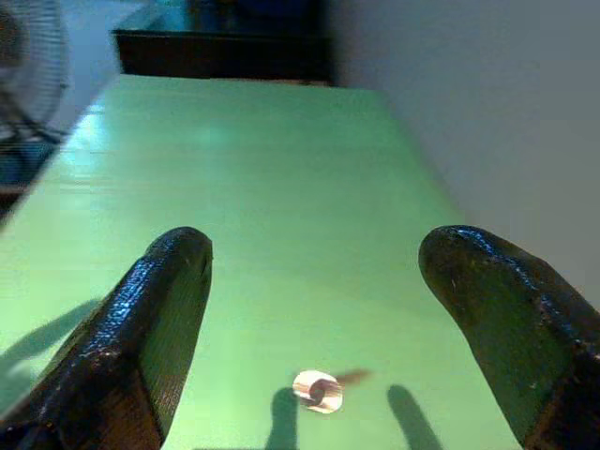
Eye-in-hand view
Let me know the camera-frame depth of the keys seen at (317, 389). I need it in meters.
0.242
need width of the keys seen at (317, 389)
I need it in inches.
1.2
